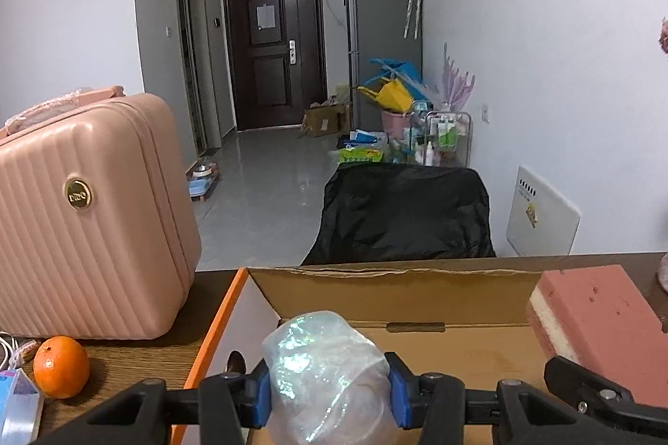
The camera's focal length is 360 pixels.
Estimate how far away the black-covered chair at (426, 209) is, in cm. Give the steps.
Physical size ≈ 50.1 cm
Edges: (321, 214), (489, 207)
Size in the image = √((489 − 321)² + (214 − 207)²) = 168 px
Distance from the camera = focal length × physical size ÷ size in the image = 360 × 50.1 ÷ 168 = 107.4 cm
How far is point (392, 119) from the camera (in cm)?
227.5
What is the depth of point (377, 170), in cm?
104.2
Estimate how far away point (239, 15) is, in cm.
337.8
